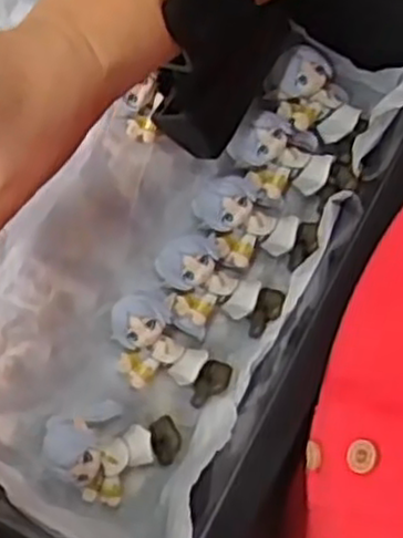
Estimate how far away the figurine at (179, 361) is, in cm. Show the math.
Edge pixels: (114, 304), (206, 403)
Real span ≈ 6.4 cm
Span in the image = √((206 - 114)² + (403 - 304)²) = 135 px
Focal length ≈ 790 px
Distance = focal length × real span / span in the image = 790 × 6.4 / 135 = 37.5 cm
